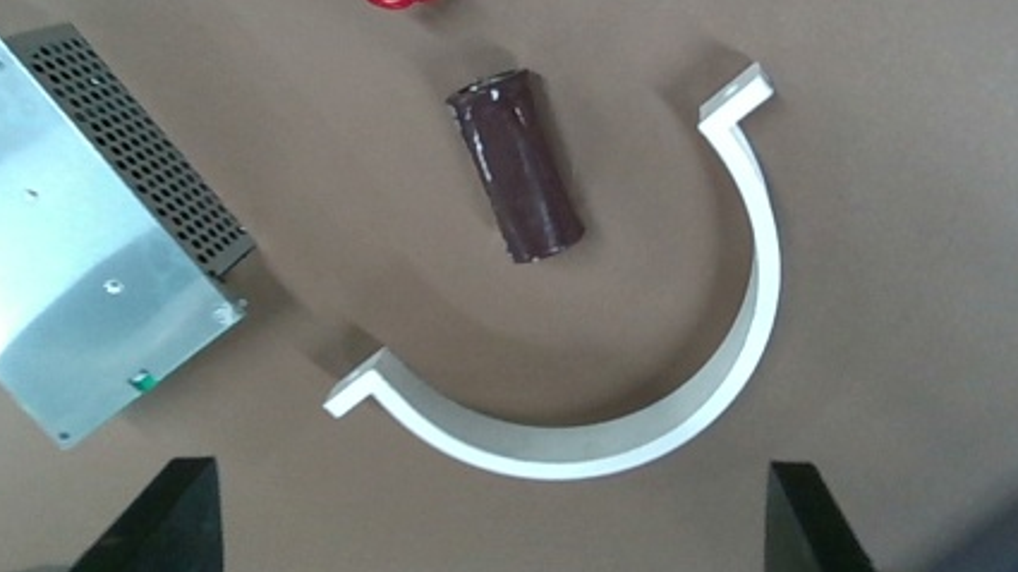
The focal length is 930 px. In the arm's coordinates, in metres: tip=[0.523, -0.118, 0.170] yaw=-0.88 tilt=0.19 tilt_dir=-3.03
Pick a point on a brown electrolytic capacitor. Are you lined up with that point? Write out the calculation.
Brown electrolytic capacitor: at (513, 168)
Going straight down, the gripper lands at: (567, 235)
Error right in the picture ≈ -0.018 m
Error up in the picture ≈ 0.022 m
Picture right, in the arm's axes = (cos(yaw), sin(yaw)) = (cos(-0.88), sin(-0.88)) = (0.637, -0.771)
Picture up, in the arm's axes = (-sin(yaw), cos(yaw)) = (0.771, 0.637)
Move = error right × picture right + error up × picture up = -0.018 × (0.637, -0.771) + 0.022 × (0.771, 0.637) = (0.005, 0.028) m
New position = tip + move = (0.523, -0.118) + (0.005, 0.028) = (0.528, -0.090) m
Length of the move = √(0.005² + 0.028²) = 0.028 m
Lined up (within 0.02 m)? 0.028 ≥ 0.02, so no
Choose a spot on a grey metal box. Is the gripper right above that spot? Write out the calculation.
Grey metal box: at (29, 226)
Going straight down, the gripper lands at: (567, 235)
Error right in the picture ≈ -0.187 m
Error up in the picture ≈ 0.004 m
Picture right, in the arm's axes = (cos(yaw), sin(yaw)) = (cos(-0.88), sin(-0.88)) = (0.637, -0.771)
Picture up, in the arm's axes = (-sin(yaw), cos(yaw)) = (0.771, 0.637)
Move = error right × picture right + error up × picture up = -0.187 × (0.637, -0.771) + 0.004 × (0.771, 0.637) = (-0.116, 0.147) m
New position = tip + move = (0.523, -0.118) + (-0.116, 0.147) = (0.407, 0.029) m
Length of the move = √((-0.116)² + 0.147²) = 0.187 m
Lined up (within 0.02 m)? 0.187 ≥ 0.02, so no
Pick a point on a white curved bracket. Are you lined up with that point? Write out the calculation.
White curved bracket: at (679, 415)
Going straight down, the gripper lands at: (567, 235)
Error right in the picture ≈ 0.038 m
Error up in the picture ≈ -0.072 m
Picture right, in the arm's axes = (cos(yaw), sin(yaw)) = (cos(-0.88), sin(-0.88)) = (0.637, -0.771)
Picture up, in the arm's axes = (-sin(yaw), cos(yaw)) = (0.771, 0.637)
Move = error right × picture right + error up × picture up = 0.038 × (0.637, -0.771) + (-0.072) × (0.771, 0.637) = (-0.031, -0.075) m
New position = tip + move = (0.523, -0.118) + (-0.031, -0.075) = (0.492, -0.193) m
Length of the move = √((-0.031)² + (-0.075)²) = 0.081 m
Lined up (within 0.02 m)? 0.081 ≥ 0.02, so no
